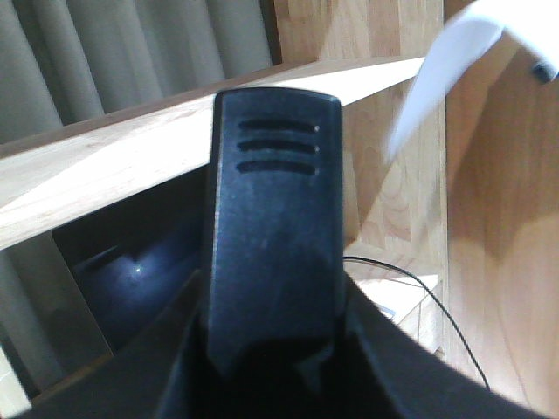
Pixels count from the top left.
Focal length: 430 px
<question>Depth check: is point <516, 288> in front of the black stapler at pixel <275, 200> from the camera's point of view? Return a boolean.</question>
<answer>False</answer>
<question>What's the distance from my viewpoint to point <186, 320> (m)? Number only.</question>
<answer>0.092</answer>
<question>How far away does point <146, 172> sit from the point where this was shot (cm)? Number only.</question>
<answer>29.4</answer>
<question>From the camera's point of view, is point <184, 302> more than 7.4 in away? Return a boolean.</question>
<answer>False</answer>
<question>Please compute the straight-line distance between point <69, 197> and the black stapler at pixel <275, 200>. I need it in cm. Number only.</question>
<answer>20.9</answer>
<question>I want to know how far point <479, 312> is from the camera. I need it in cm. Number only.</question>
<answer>78.6</answer>
